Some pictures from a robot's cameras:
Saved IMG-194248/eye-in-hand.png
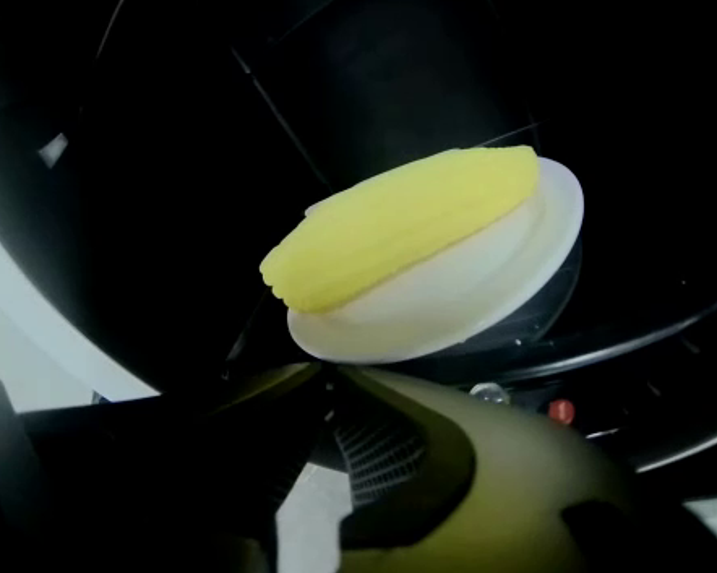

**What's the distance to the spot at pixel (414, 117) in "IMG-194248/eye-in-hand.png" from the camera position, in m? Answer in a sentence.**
As far as I can tell, the spot at pixel (414, 117) in "IMG-194248/eye-in-hand.png" is 0.223 m from the camera.

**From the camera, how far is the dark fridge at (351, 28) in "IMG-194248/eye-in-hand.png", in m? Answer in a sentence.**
From where the picture was taken, the dark fridge at (351, 28) in "IMG-194248/eye-in-hand.png" is about 0.163 m away.

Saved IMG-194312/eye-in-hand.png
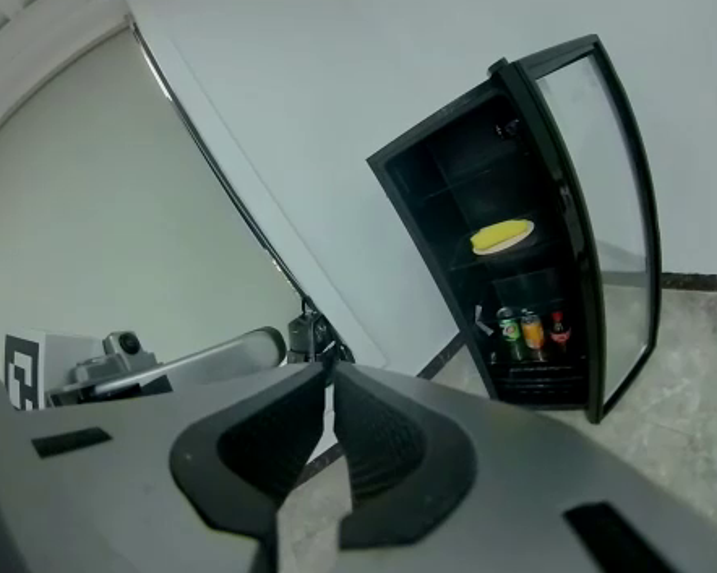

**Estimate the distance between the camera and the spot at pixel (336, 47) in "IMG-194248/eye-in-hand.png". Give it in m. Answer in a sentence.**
The spot at pixel (336, 47) in "IMG-194248/eye-in-hand.png" has a depth from the camera of 0.180 m.

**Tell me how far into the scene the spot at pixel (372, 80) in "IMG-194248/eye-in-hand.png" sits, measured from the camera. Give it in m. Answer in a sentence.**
The camera sees the spot at pixel (372, 80) in "IMG-194248/eye-in-hand.png" at a depth of 0.201 m.

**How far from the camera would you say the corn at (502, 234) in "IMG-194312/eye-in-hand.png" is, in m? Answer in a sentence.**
The camera sees the corn at (502, 234) in "IMG-194312/eye-in-hand.png" at a depth of 0.601 m.

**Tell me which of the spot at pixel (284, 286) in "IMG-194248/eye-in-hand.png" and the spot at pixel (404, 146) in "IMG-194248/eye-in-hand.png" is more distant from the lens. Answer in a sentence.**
For the spot at pixel (284, 286) in "IMG-194248/eye-in-hand.png" versus the spot at pixel (404, 146) in "IMG-194248/eye-in-hand.png", the deeper object is the spot at pixel (404, 146) in "IMG-194248/eye-in-hand.png".

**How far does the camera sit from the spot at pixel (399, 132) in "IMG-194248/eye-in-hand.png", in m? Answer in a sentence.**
The camera is separated from the spot at pixel (399, 132) in "IMG-194248/eye-in-hand.png" by 0.237 m.

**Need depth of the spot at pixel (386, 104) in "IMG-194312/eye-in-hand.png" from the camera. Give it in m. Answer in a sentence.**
The camera is separated from the spot at pixel (386, 104) in "IMG-194312/eye-in-hand.png" by 0.959 m.

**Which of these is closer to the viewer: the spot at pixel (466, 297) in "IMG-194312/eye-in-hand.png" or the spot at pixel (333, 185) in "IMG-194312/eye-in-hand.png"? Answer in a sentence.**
Depth-wise, of the spot at pixel (466, 297) in "IMG-194312/eye-in-hand.png" and the spot at pixel (333, 185) in "IMG-194312/eye-in-hand.png", the nearer is the spot at pixel (466, 297) in "IMG-194312/eye-in-hand.png".

